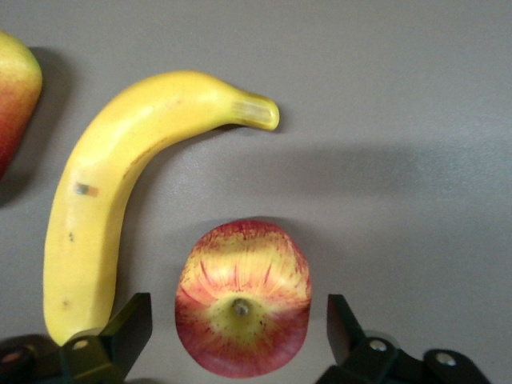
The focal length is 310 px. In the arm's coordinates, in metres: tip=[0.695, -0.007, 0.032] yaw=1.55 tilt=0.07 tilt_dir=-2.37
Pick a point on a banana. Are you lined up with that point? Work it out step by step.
Banana: pixel (170, 107)
Going straight down, the gripper lands at: (239, 312)
Gap right in the picture ≈ -0.033 m
Gap up in the picture ≈ 0.108 m
Picture right, in the arm's axes = (cos(yaw), sin(yaw)) = (cos(1.55), sin(1.55)) = (0.021, 1.000)
Picture up, in the arm's axes = (-sin(yaw), cos(yaw)) = (-1.000, 0.021)
Move = gap right · picture right + gap up · picture up = -0.033 · (0.021, 1.000) + 0.108 · (-1.000, 0.021) = (-0.109, -0.031) m
Target = tip + move = (0.695, -0.007) + (-0.109, -0.031) = (0.586, -0.038) m
Distance to move = √((-0.109)² + (-0.031)²) = 0.113 m
Lined up (within 0.02 m)? 0.113 ≥ 0.02, so no
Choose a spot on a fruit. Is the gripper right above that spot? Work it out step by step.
Fruit: pixel (244, 291)
Going straight down, the gripper lands at: (239, 312)
Gap right in the picture ≈ 0.007 m
Gap up in the picture ≈ 0.022 m
Picture right, in the arm's axes = (cos(yaw), sin(yaw)) = (cos(1.55), sin(1.55)) = (0.021, 1.000)
Picture up, in the arm's axes = (-sin(yaw), cos(yaw)) = (-1.000, 0.021)
Move = gap right · picture right + gap up · picture up = 0.007 · (0.021, 1.000) + 0.022 · (-1.000, 0.021) = (-0.022, 0.007) m
Target = tip + move = (0.695, -0.007) + (-0.022, 0.007) = (0.673, 0.000) m
Distance to move = √((-0.022)² + 0.007²) = 0.023 m
Lined up (within 0.02 m)? 0.023 ≥ 0.02, so no
